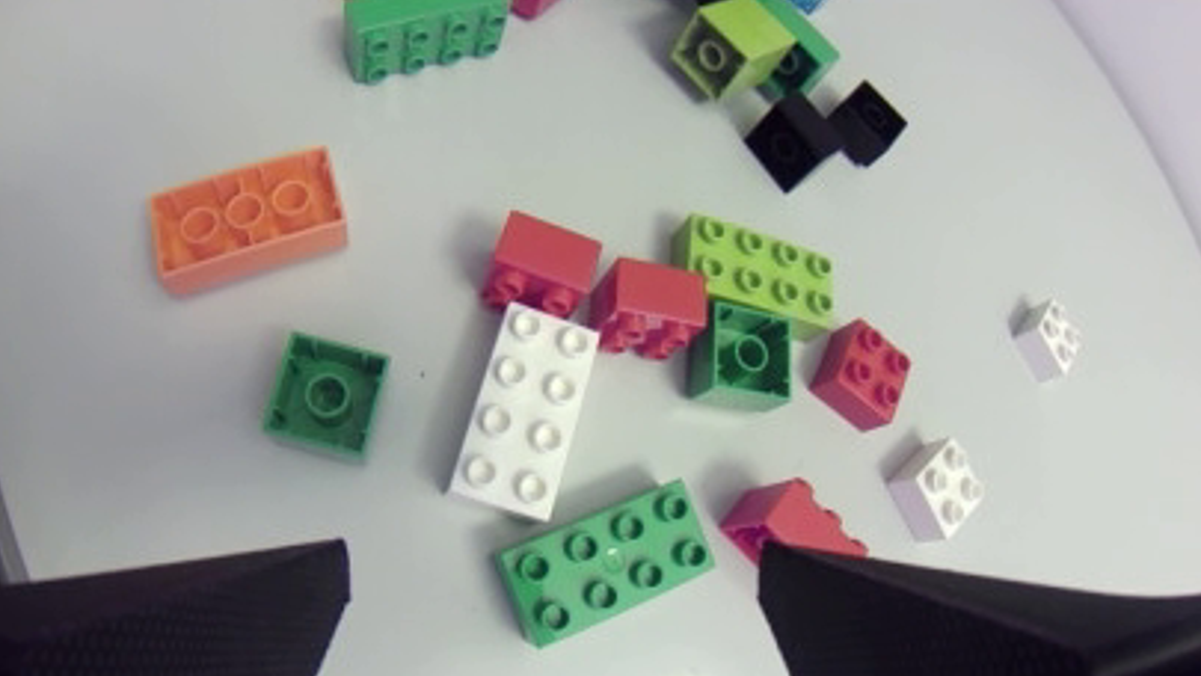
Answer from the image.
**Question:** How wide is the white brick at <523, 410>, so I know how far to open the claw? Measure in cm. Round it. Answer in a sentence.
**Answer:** The physical width of the white brick at <523, 410> comes out to 3 centimetres.

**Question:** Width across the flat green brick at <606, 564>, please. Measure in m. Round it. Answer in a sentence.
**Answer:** A gripper closing on the flat green brick at <606, 564> needs an opening of about 0.03 metres.

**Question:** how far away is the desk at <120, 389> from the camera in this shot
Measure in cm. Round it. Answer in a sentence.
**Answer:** The distance from the camera to the desk at <120, 389> is 19 centimetres.

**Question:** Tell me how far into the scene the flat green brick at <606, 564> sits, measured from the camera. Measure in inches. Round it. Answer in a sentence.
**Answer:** From the lens, the flat green brick at <606, 564> is about 8 inches away.

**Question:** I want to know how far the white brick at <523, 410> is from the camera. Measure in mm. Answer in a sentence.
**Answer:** Seen from the camera, the white brick at <523, 410> lies at a depth of 205 millimetres.

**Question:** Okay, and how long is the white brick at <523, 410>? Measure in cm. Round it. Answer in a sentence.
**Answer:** From one end to the other, the white brick at <523, 410> is roughly 6 centimetres.

